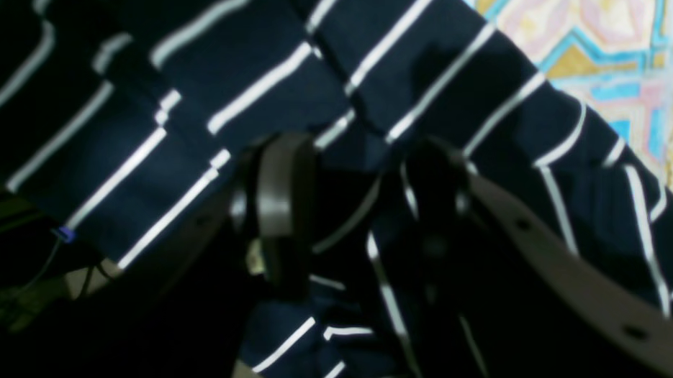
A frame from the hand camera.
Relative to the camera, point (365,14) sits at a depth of 147 millimetres.
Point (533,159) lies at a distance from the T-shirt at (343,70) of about 75 millimetres.
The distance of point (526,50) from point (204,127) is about 133 millimetres.
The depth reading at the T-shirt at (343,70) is 146 millimetres.
